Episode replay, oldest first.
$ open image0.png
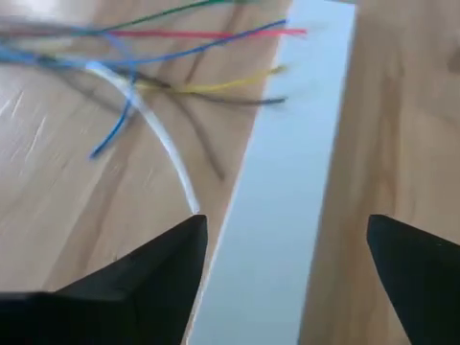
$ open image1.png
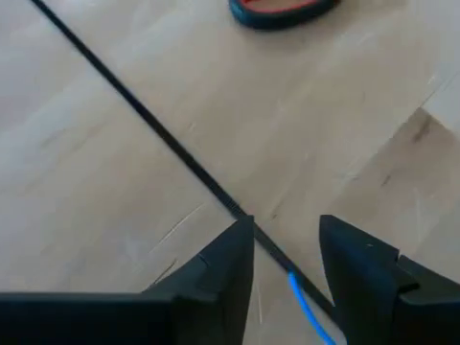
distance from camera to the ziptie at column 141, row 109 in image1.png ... 152 millimeters
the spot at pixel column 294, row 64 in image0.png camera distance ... 225 millimeters
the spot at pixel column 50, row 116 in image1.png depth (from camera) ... 152 millimeters
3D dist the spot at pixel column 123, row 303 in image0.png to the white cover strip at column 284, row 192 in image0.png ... 135 millimeters
